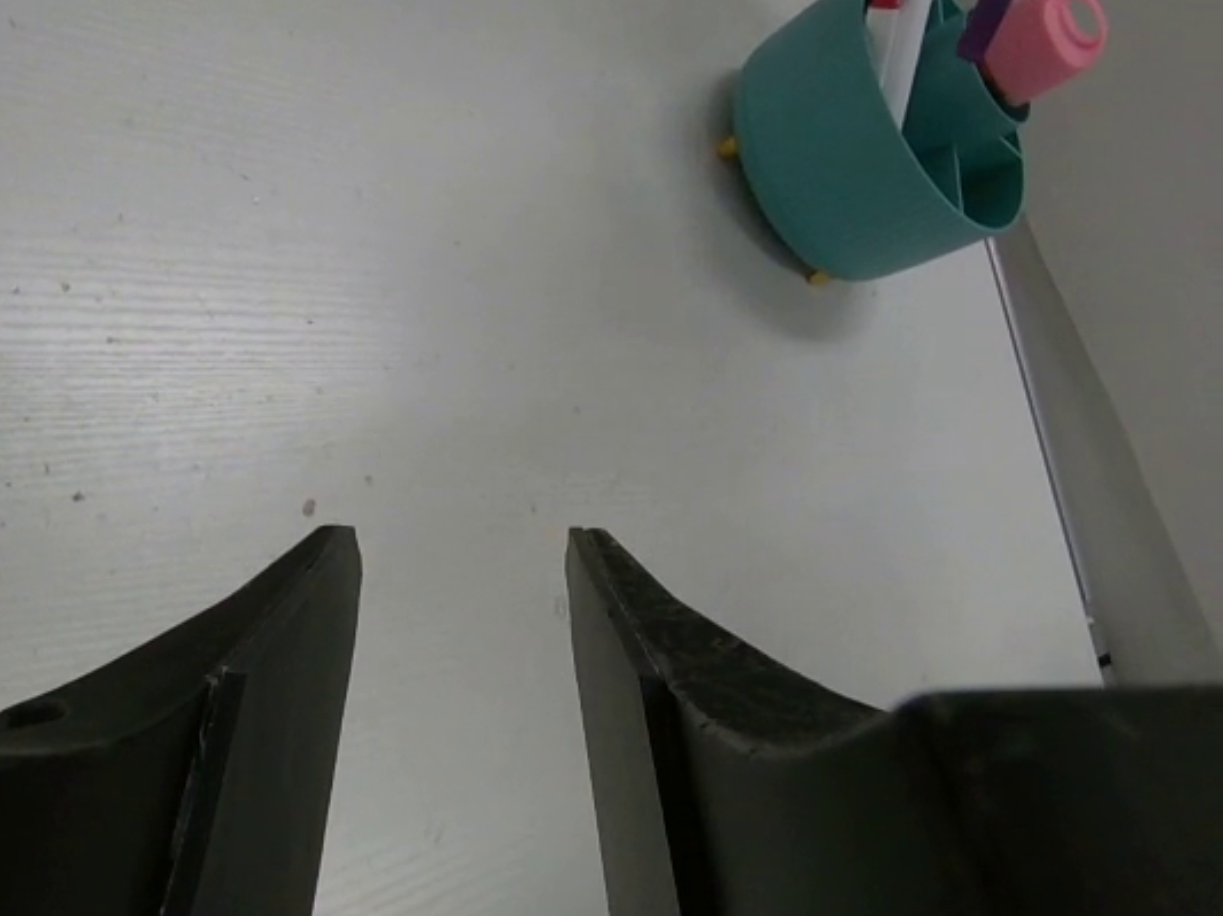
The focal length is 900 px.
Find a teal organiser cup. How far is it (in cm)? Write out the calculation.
Pixel: (863, 203)
Edge pixels: (799, 14), (951, 249)
Span in pixels = √((951 − 799)² + (249 − 14)²) = 280 px
True span ≈ 13.8 cm
Depth = focal length × true span / span in pixels = 900 × 13.8 / 280 = 44.4 cm
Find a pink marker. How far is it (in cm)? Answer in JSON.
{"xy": [1042, 44], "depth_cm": 38.7}
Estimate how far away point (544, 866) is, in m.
0.312
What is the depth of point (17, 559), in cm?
23.8
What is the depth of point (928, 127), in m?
0.427
